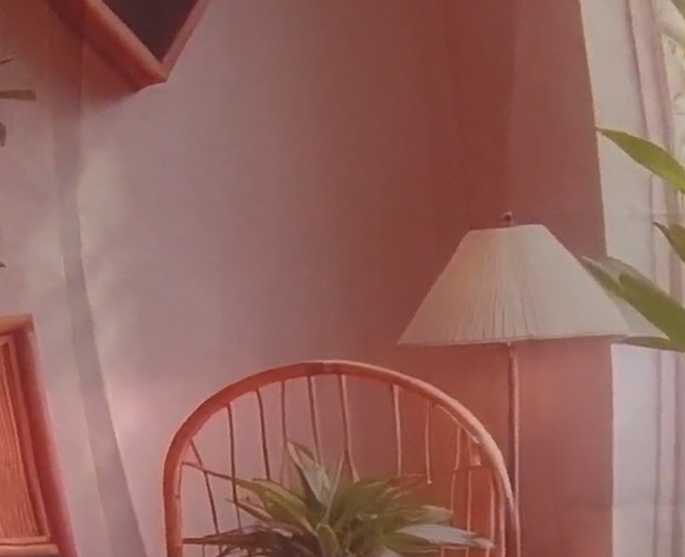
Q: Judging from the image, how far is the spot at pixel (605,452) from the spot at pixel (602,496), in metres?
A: 0.053m
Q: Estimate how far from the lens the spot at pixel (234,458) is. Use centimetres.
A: 88.0cm
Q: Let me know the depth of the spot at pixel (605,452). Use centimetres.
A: 82.5cm
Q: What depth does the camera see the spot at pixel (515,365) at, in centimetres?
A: 83.0cm
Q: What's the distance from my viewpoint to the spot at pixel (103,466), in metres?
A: 0.904m
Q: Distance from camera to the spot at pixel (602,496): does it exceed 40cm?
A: Yes
